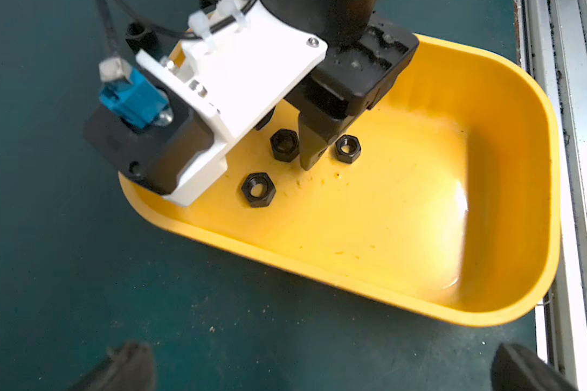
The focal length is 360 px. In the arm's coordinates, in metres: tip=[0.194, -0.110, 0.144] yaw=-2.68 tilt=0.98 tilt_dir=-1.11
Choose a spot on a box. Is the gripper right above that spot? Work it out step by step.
Box: pixel (551, 181)
Spot straight below the gripper: (325, 371)
Offset right in the image: about 0.121 m
Offset up in the image: about 0.083 m
Image right, in the arm's axes = (cos(yaw), sin(yaw)) = (cos(-2.68), sin(-2.68)) = (-0.895, -0.445)
Image up, in the arm's axes = (-sin(yaw), cos(yaw)) = (0.445, -0.895)
Move = offset right * image right + offset up * image up = 0.121 * (-0.895, -0.445) + 0.083 * (0.445, -0.895) = (-0.071, -0.128) m
Target = tip + move = (0.194, -0.110) + (-0.071, -0.128) = (0.123, -0.238) m
Length of the move = sqrt((-0.071)^2 + (-0.128)^2) = 0.146 m
Lined up (within 0.02 m)? 0.146 >= 0.02, so no
